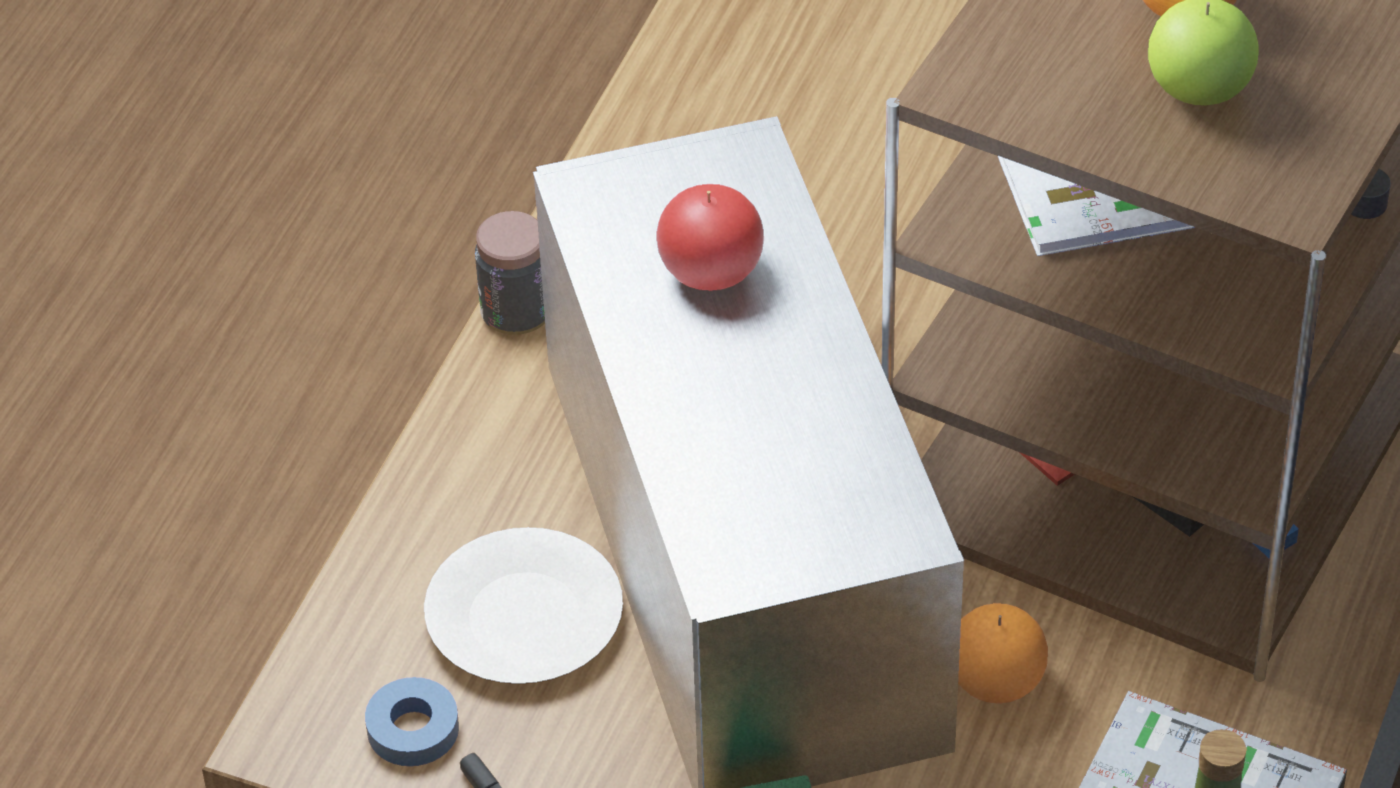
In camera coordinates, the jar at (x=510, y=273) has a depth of 3.1 meters.
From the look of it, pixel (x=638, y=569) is 2.9 meters from the camera.
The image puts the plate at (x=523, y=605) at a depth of 3.0 meters.
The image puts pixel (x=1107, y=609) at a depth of 3.0 meters.
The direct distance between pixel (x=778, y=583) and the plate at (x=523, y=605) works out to 0.3 meters.
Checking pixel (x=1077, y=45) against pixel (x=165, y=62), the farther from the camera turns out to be pixel (x=165, y=62).
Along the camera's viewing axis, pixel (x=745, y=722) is 2.8 meters out.
